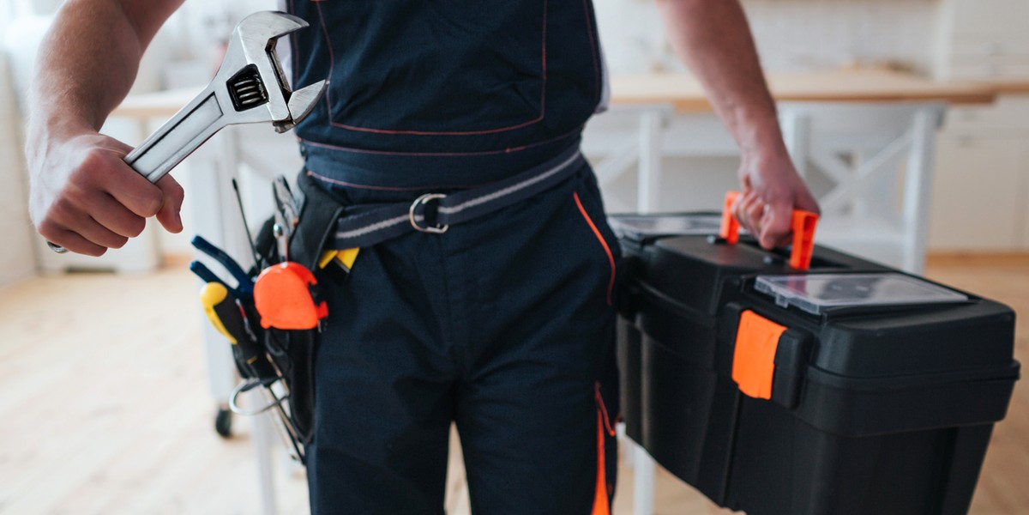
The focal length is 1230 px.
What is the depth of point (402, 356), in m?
1.191
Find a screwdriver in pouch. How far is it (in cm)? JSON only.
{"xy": [235, 330], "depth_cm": 124.7}
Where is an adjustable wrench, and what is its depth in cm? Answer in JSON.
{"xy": [231, 98], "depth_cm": 95.2}
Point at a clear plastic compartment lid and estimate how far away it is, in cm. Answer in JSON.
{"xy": [851, 290], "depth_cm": 118.5}
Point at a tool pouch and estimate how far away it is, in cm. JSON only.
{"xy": [299, 341], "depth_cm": 125.0}
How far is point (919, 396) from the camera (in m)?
1.110
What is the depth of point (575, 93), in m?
1.226
